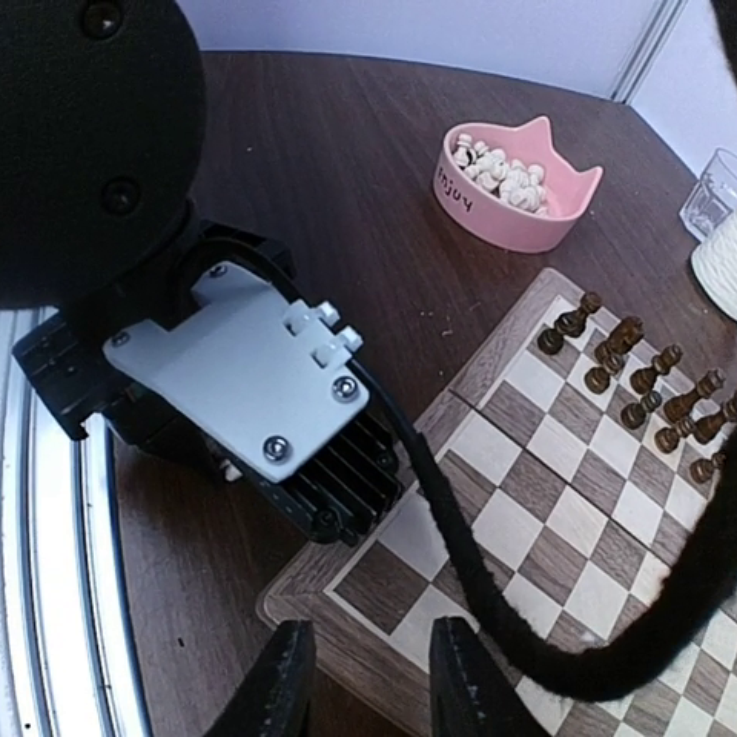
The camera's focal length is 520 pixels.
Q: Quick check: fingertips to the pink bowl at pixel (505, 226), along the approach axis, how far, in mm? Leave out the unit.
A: 312
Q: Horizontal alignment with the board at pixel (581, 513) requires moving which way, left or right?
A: right
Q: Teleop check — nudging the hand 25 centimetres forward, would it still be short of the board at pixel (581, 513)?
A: no
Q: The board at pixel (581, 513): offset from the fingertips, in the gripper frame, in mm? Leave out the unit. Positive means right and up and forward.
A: (109, -81, 131)
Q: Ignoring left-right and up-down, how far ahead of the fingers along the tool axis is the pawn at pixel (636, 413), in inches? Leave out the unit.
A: 7
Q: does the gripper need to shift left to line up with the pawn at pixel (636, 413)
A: no
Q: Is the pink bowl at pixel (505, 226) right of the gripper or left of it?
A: right
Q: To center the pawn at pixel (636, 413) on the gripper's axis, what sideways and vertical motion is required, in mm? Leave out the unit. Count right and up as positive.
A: (157, -51)
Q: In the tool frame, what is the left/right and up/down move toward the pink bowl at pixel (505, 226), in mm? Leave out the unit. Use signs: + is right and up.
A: (100, 33)
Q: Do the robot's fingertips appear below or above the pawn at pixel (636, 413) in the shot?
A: below
